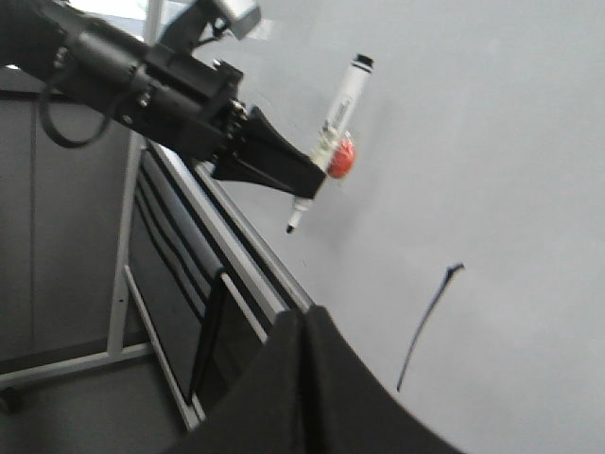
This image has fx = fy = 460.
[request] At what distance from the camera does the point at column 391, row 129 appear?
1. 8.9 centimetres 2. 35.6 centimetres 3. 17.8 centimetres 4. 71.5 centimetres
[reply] 2
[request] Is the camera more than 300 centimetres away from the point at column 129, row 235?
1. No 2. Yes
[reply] 1
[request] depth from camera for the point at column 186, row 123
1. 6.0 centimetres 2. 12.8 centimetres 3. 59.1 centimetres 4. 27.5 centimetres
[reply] 4
